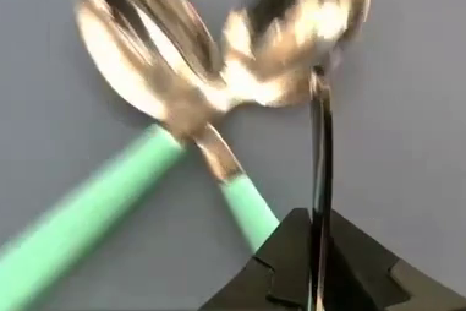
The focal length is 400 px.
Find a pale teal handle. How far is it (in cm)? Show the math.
Pixel: (25, 267)
Edges: (33, 225), (68, 267)
Size in pixels = √((68 − 33)² + (267 − 225)²) = 55 px
Real size ≈ 2.1 cm
Distance = focal length × real size ÷ size in pixels = 400 × 2.1 ÷ 55 = 15.3 cm
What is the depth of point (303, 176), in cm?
15.4
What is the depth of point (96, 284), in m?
0.157
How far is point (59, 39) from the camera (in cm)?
15.9
